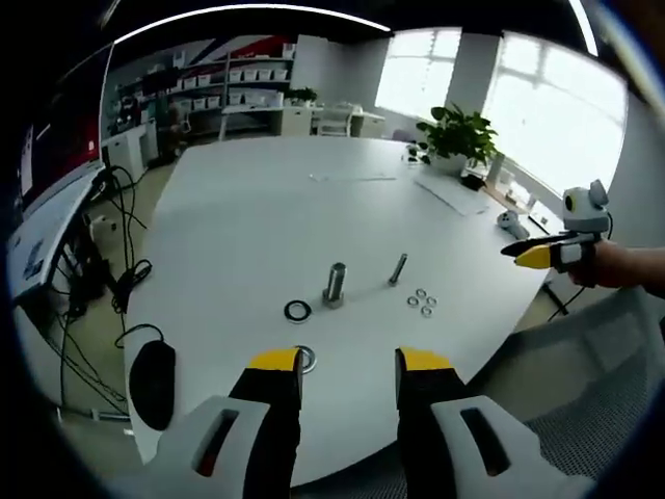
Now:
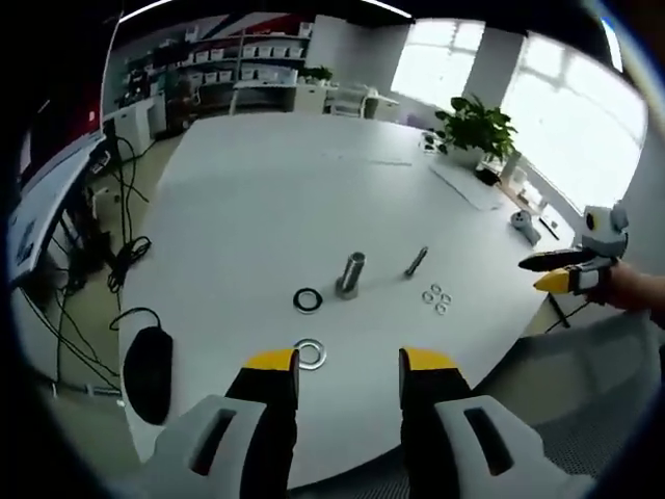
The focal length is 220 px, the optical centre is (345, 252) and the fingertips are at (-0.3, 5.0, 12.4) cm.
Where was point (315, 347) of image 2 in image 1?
[306, 353]
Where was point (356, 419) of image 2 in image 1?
[352, 420]
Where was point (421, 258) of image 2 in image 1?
[402, 264]
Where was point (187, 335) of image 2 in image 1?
[189, 348]
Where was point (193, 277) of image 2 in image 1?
[193, 295]
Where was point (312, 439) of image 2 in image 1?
[312, 439]
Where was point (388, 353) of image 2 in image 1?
[377, 358]
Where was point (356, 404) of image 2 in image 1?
[351, 406]
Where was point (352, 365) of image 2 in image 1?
[343, 369]
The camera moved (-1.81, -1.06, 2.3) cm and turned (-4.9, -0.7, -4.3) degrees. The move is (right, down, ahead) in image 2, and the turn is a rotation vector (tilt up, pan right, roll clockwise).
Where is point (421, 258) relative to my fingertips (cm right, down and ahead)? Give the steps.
Same point in image 1: (402, 264)
Lens distortion: too large to triangulate
Estimated depth ≈ 30.2 cm
Right of the camera ≈ 10.8 cm
Down from the camera ≈ 0.9 cm
From the fingertips = (right, down, depth) - fingertips = (10.8, 0.9, 30.2) - (-0.3, 5.0, 12.4) = (11.1, -4.1, 17.8) cm
Between the fingers? no
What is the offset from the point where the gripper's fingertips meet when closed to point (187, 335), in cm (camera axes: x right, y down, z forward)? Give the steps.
Same point in image 1: (189, 348)
Lens distortion: too large to triangulate
Estimated depth ≈ 19.5 cm
Right of the camera ≈ -18.6 cm
Down from the camera ≈ 9.7 cm
From the fingertips = (right, down, depth) - fingertips = (-18.6, 9.7, 19.5) - (-0.3, 5.0, 12.4) = (-18.3, 4.7, 7.1) cm
Between the fingers? no
